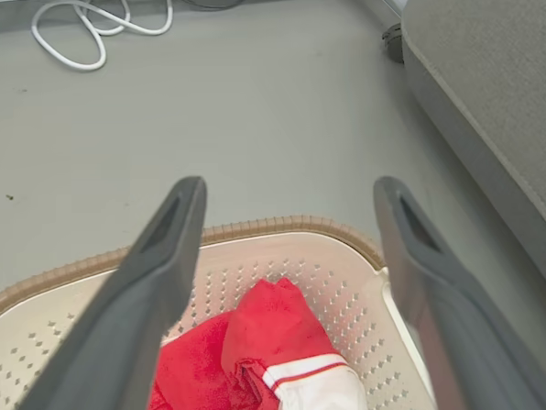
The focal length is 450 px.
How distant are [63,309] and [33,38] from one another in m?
0.48

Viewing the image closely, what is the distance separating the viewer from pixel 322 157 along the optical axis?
577 millimetres

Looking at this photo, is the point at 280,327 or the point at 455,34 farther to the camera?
the point at 455,34

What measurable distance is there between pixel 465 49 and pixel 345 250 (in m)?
0.28

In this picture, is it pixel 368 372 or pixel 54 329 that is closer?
pixel 54 329

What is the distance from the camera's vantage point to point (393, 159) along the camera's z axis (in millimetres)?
589

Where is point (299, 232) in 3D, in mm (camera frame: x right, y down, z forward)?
(21, 21, 342)

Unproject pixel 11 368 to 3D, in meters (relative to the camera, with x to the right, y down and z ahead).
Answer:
(-0.177, 0.111, 0.324)

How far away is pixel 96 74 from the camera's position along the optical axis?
606mm

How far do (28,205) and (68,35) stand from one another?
288mm

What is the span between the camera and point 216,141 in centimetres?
56.9

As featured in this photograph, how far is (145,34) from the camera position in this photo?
2.173ft

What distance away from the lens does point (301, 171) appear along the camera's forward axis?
22.08 inches

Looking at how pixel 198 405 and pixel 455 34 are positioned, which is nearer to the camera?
pixel 198 405

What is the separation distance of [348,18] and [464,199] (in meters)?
0.39

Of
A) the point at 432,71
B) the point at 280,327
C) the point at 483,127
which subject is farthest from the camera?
the point at 432,71

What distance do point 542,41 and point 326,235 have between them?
10.36 inches

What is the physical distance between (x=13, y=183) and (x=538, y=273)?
609 millimetres

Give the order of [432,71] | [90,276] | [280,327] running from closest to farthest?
[90,276], [280,327], [432,71]

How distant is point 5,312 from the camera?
11.32 inches

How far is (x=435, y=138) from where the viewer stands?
620 millimetres

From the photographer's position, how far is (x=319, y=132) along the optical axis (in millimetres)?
599

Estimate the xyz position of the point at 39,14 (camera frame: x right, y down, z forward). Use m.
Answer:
(-0.340, -0.278, 0.645)
